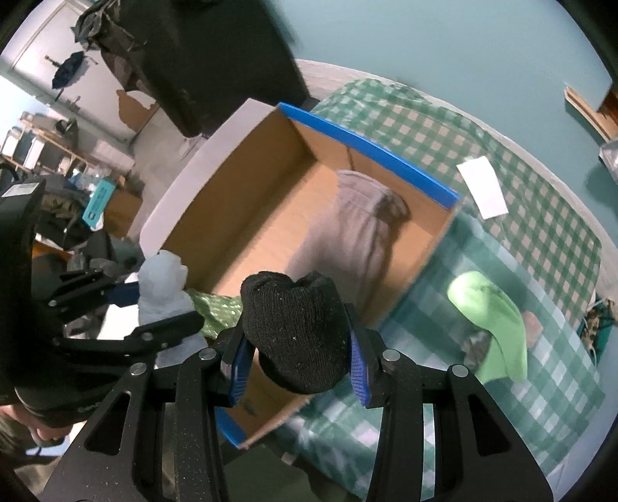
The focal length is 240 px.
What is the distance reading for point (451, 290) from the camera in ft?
0.783

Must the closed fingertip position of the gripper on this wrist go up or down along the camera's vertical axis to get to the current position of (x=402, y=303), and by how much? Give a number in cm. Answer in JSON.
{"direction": "down", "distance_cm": 2.6}

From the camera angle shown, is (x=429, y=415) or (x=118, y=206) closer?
(x=429, y=415)

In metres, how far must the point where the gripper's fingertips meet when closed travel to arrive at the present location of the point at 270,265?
0.195

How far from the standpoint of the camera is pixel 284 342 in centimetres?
8.9

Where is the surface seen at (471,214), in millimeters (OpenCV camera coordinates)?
(472, -98, 522)

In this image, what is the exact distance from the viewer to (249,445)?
16.6 cm

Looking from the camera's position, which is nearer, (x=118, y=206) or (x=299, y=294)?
(x=299, y=294)

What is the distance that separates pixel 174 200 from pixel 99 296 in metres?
0.328

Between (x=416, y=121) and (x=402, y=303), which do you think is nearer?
(x=402, y=303)

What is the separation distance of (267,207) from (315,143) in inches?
4.60

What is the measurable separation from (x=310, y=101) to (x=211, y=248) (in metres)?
1.055

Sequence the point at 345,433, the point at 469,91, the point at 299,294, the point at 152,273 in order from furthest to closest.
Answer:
1. the point at 469,91
2. the point at 345,433
3. the point at 152,273
4. the point at 299,294

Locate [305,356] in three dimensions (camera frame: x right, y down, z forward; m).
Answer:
(0.003, 0.043, 0.090)

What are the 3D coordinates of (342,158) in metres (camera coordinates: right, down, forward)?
(0.051, -0.109, 0.266)

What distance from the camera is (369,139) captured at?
0.681 m

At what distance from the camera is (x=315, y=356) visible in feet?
0.294

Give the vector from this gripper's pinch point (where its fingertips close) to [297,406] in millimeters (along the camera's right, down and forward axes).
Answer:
(-3, 88, 32)

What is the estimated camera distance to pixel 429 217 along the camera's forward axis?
226 mm

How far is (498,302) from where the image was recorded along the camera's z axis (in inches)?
7.67

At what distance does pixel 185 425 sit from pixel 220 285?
1.007 ft

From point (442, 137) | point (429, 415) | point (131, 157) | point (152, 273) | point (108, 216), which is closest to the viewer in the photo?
point (152, 273)

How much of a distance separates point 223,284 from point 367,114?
725 millimetres

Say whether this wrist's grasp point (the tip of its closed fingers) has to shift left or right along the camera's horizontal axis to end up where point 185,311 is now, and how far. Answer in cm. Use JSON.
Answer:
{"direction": "left", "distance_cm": 8.0}

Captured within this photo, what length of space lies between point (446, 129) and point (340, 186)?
63.7 centimetres

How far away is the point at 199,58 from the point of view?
0.553 m

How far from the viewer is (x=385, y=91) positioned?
2.179 feet
